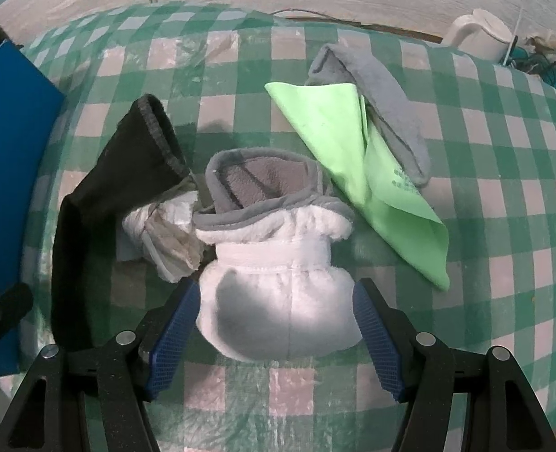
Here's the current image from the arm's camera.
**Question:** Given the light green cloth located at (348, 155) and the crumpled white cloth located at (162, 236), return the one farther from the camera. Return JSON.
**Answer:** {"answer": "light green cloth"}

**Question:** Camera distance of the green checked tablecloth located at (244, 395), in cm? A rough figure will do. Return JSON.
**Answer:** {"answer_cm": 17}

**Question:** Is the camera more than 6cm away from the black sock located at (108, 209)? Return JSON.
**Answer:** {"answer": true}

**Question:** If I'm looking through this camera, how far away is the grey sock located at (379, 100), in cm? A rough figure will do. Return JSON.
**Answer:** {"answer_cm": 17}

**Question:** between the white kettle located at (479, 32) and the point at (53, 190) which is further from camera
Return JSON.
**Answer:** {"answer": "white kettle located at (479, 32)"}

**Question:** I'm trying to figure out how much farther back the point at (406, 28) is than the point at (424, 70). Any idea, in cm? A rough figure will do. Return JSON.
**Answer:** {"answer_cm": 41}

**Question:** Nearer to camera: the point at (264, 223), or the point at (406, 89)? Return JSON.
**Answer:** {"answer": "point at (264, 223)"}

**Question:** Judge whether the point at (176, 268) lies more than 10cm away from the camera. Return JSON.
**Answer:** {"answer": true}

